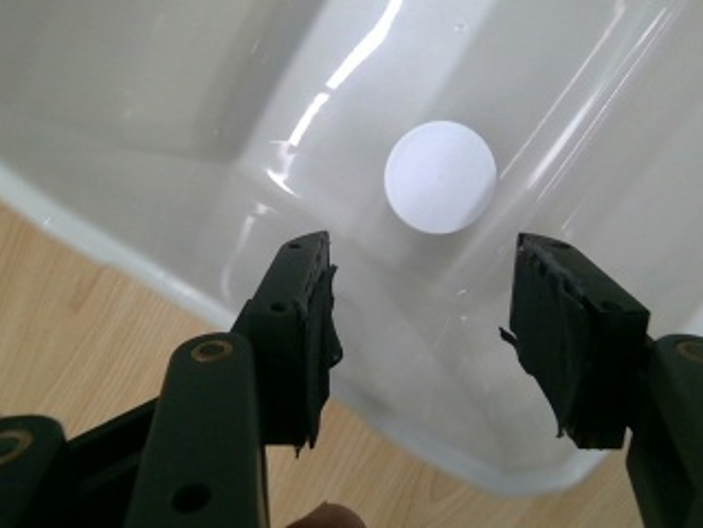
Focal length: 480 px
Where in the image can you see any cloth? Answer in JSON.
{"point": null}

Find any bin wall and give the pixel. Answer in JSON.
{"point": [108, 100]}

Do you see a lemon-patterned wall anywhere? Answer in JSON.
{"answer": false}

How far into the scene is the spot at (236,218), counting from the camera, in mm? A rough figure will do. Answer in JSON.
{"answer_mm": 191}

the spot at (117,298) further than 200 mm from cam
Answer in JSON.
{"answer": true}

